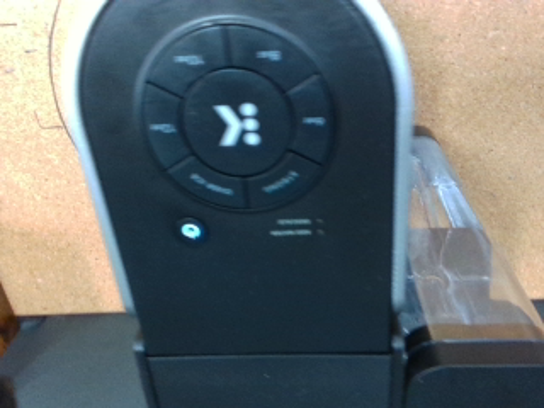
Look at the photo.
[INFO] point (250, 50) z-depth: 17 cm
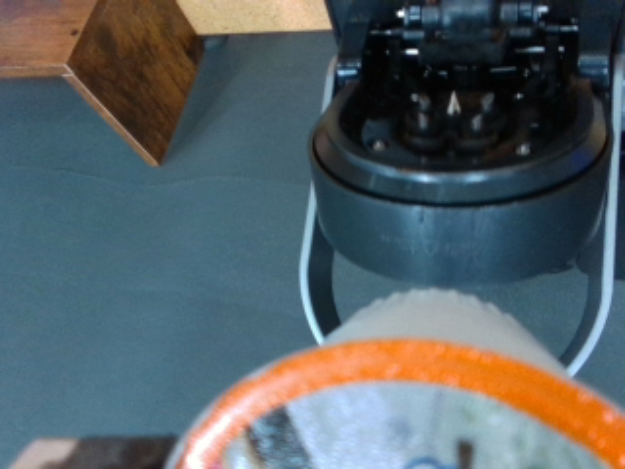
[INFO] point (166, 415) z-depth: 49 cm
